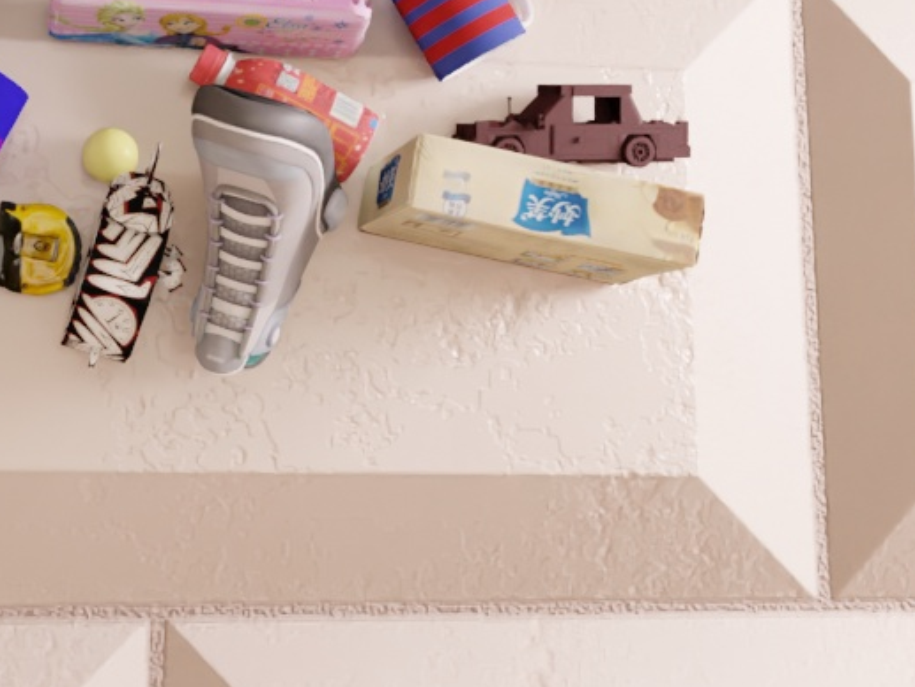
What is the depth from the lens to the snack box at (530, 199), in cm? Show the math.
Edge pixels: (368, 179), (699, 245)
Physical span across the view ≈ 23.9 cm
Span in pixels = √((699 − 368)² + (245 − 179)²) = 338 px
Focal length ≈ 1620 px
Distance from the camera = focal length × physical span ÷ span in pixels = 1620 × 23.9 ÷ 338 = 114.6 cm
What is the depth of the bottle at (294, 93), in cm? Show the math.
Edge pixels: (206, 46), (366, 153)
Physical span across the view ≈ 14.0 cm
Span in pixels = √((366 − 206)² + (153 − 46)²) = 192 px
Distance from the camera = focal length × physical span ÷ span in pixels = 1620 × 14.0 ÷ 192 = 118.1 cm
